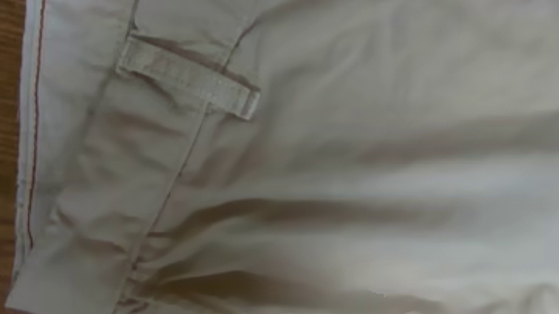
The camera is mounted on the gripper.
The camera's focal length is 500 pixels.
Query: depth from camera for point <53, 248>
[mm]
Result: That's 230 mm.
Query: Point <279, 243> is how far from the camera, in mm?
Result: It's 233 mm away.
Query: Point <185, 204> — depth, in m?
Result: 0.239 m or so.
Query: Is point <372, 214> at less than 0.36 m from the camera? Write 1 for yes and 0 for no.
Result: 1
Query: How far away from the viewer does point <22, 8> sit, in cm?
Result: The depth is 21.8 cm.
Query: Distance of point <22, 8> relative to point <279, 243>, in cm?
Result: Just about 13.9 cm.
